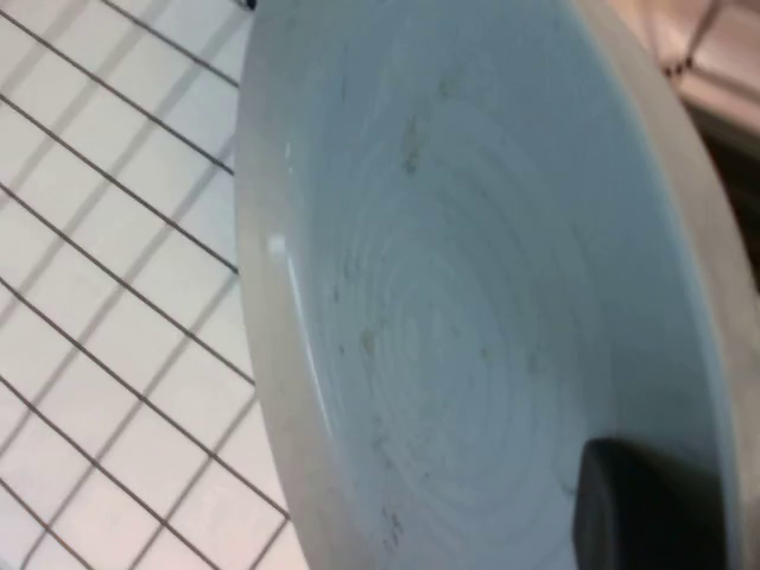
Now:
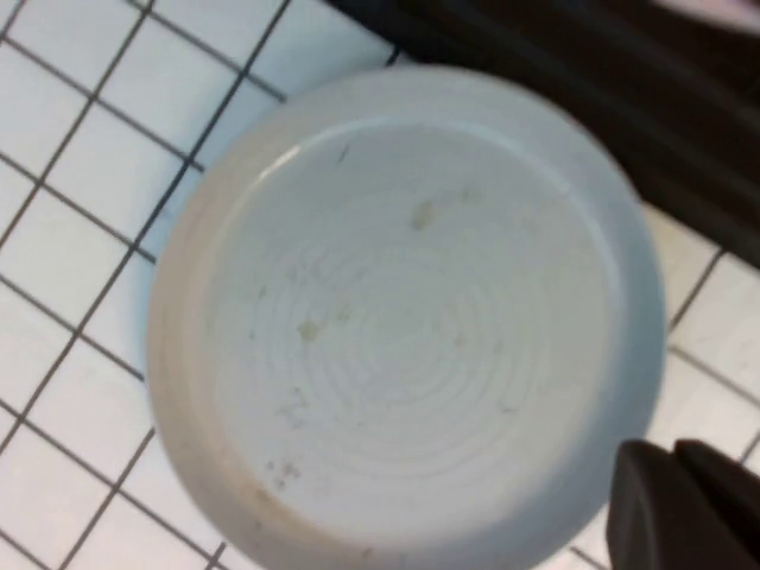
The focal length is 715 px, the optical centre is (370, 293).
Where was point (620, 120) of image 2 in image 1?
[755, 190]
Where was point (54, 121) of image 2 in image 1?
[234, 193]
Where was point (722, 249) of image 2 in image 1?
out of view
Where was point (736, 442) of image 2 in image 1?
out of view
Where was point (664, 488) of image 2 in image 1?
on the gripper
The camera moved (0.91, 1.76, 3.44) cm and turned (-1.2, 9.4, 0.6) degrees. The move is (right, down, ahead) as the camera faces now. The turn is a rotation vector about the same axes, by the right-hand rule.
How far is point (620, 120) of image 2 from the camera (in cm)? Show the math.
Match in image 1: (755, 190)
Lens distortion: small
Without the rotation = (755, 190) rotated by (1.2, -9.4, -0.6) degrees = (615, 179)
Disparity in y = 179 - 120 = 59 px
Pixels from centre = 179 - 293 = -114 px
Depth = (focal length * move down - pixels from centre * move ahead) / disparity = (715 * 1.76 - (-114) * 3.44) / 59 = (1258.4 - (-392.16)) / 59 = 1650.56 / 59 = 28.0 cm
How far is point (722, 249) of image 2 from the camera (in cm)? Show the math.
Match in image 1: out of view, so can't triangulate
Depth ≈ 28.9 cm
